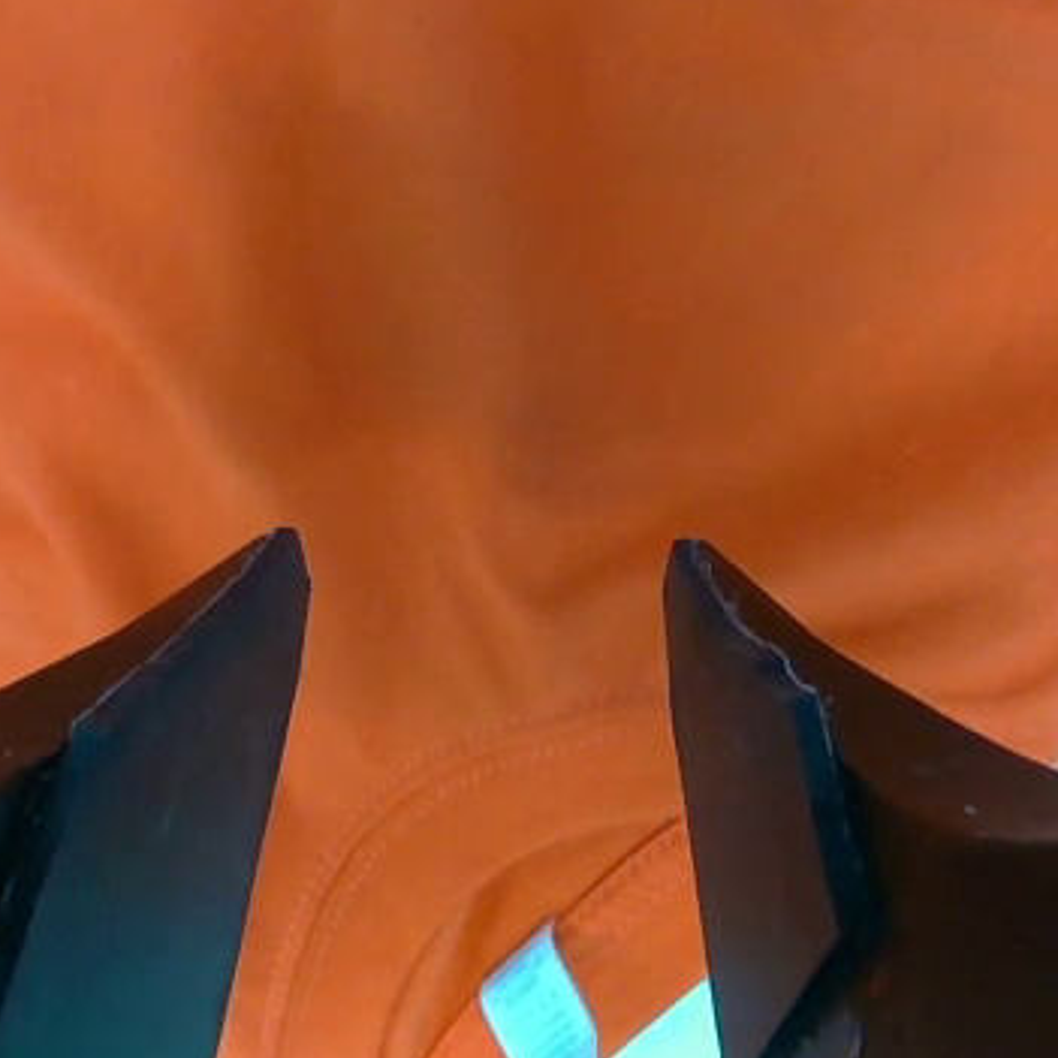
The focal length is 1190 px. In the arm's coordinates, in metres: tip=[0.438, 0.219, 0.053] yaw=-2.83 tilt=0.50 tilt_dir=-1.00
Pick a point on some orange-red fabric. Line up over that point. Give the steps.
Orange-red fabric: pixel (501, 146)
Going straight down, the gripper lands at: (521, 457)
Offset right in the image: about -0.003 m
Offset up in the image: about 0.047 m
Image right, in the arm's axes = (cos(yaw), sin(yaw)) = (cos(-2.83), sin(-2.83)) = (-0.952, -0.307)
Image up, in the arm's axes = (-sin(yaw), cos(yaw)) = (0.307, -0.952)
Move = offset right * image right + offset up * image up = -0.003 * (-0.952, -0.307) + 0.047 * (0.307, -0.952) = (0.017, -0.044) m
New position = tip + move = (0.438, 0.219) + (0.017, -0.044) = (0.455, 0.175) m
Length of the move = sqrt(0.017^2 + (-0.044)^2) = 0.047 m
Lined up before moving (within 0.02 m)? 0.047 >= 0.02, so no
